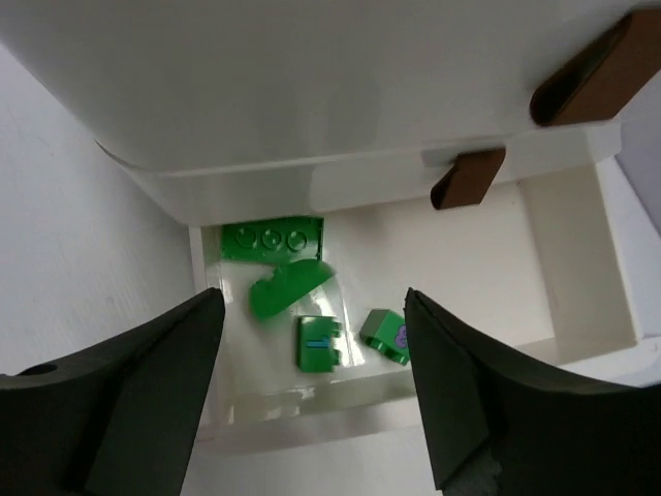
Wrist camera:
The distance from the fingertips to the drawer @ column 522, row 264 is twenty-one centimetres.
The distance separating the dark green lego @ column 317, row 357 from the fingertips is eleven centimetres.
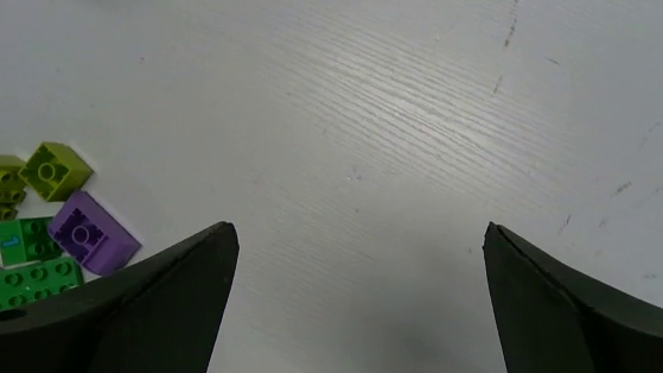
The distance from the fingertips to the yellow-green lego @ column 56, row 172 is twenty-nine centimetres.
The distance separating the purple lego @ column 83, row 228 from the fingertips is twenty-seven centimetres.
